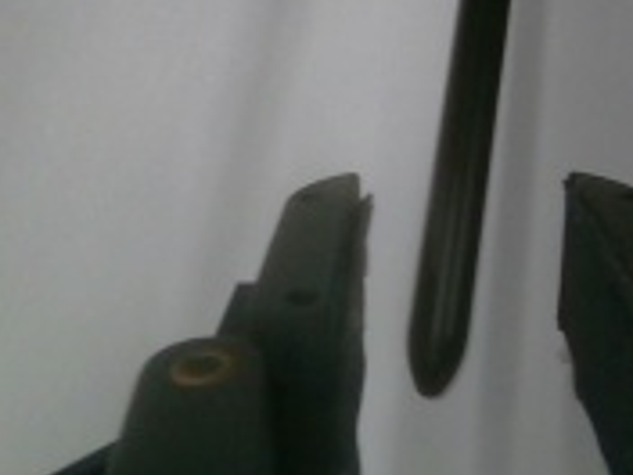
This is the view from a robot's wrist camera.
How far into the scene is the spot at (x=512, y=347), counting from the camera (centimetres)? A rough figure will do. roughly 17 cm
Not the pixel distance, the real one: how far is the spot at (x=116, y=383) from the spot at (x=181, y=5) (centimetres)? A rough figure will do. roughly 9 cm
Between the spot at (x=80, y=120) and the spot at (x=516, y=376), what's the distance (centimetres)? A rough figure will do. roughly 11 cm
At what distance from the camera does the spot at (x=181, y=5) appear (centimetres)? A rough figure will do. roughly 18 cm
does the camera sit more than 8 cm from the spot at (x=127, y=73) yes
